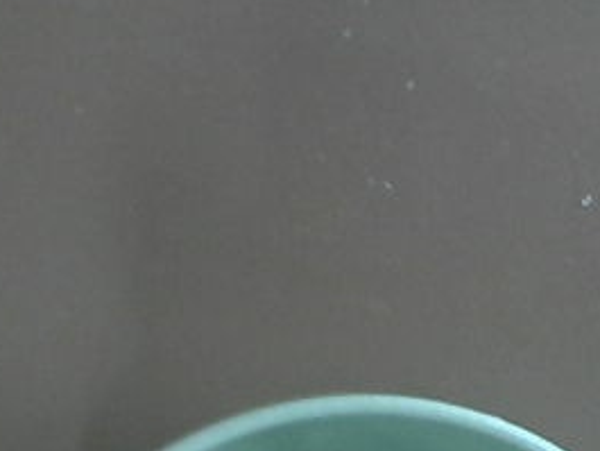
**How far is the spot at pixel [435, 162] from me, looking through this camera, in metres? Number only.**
0.239

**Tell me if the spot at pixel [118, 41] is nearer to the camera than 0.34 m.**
Yes.

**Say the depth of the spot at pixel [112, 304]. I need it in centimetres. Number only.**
24.8

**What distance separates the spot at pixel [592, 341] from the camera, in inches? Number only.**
9.3

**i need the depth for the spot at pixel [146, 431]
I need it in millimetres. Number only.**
248

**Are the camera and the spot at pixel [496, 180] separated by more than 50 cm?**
No.

